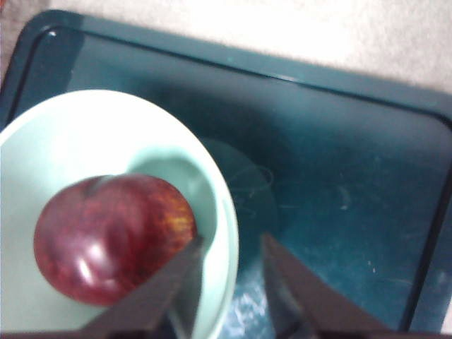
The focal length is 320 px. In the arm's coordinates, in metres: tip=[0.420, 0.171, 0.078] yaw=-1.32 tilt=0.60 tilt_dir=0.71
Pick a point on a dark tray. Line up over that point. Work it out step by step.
Dark tray: pixel (333, 159)
Where the gripper would land: (234, 245)
Gap right in the picture ≈ 0.039 m
Gap up in the picture ≈ 0.039 m
Picture right, in the arm's axes = (cos(yaw), sin(yaw)) = (cos(-1.32), sin(-1.32)) = (0.248, -0.969)
Picture up, in the arm's axes = (-sin(yaw), cos(yaw)) = (0.969, 0.248)
Move = gap right · picture right + gap up · picture up = 0.039 · (0.248, -0.969) + 0.039 · (0.969, 0.248) = (0.047, -0.028) m
Target = tip + move = (0.420, 0.171) + (0.047, -0.028) = (0.467, 0.143) m
Length of the move = √(0.047² + (-0.028)²) = 0.055 m
Lined up before moving (within 0.02 m)? 0.055 ≥ 0.02, so no
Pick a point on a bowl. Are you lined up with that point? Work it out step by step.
Bowl: pixel (80, 134)
Where the gripper would land: (234, 245)
Gap right in the picture ≈ -0.066 m
Gap up in the picture ≈ 0.046 m
Picture right, in the arm's axes = (cos(yaw), sin(yaw)) = (cos(-1.32), sin(-1.32)) = (0.248, -0.969)
Picture up, in the arm's axes = (-sin(yaw), cos(yaw)) = (0.969, 0.248)
Move = gap right · picture right + gap up · picture up = -0.066 · (0.248, -0.969) + 0.046 · (0.969, 0.248) = (0.028, 0.075) m
Target = tip + move = (0.420, 0.171) + (0.028, 0.075) = (0.448, 0.246) m
Length of the move = √(0.028² + 0.075²) = 0.080 m
Lined up (within 0.02 m)? 0.080 ≥ 0.02, so no
